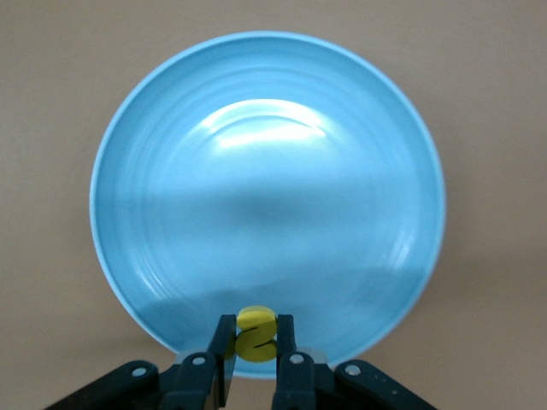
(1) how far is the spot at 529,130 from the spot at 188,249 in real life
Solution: Roughly 22.3 cm in a straight line.
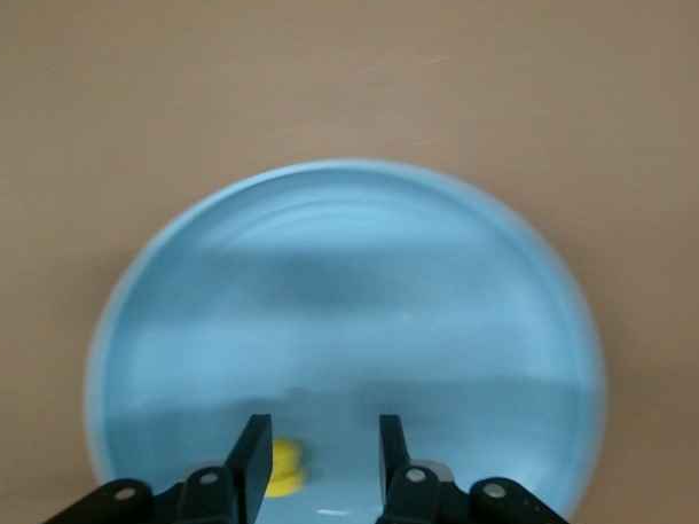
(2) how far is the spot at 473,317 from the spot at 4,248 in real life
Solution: Roughly 20.2 cm in a straight line.
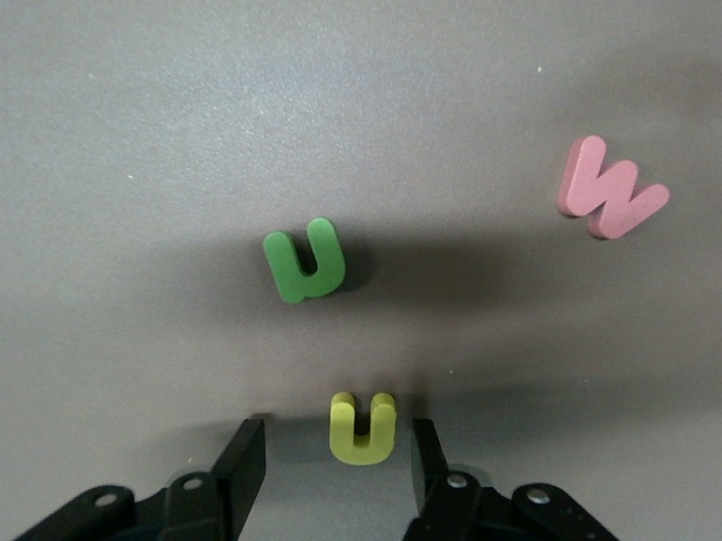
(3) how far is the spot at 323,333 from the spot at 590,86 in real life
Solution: Roughly 12.0 cm in a straight line.
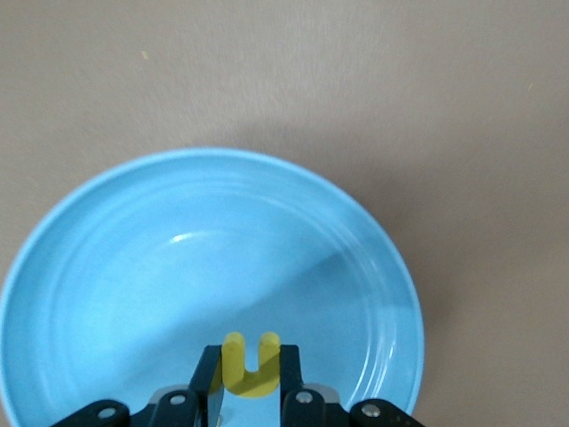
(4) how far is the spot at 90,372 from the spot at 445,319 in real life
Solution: Roughly 18.9 cm in a straight line.
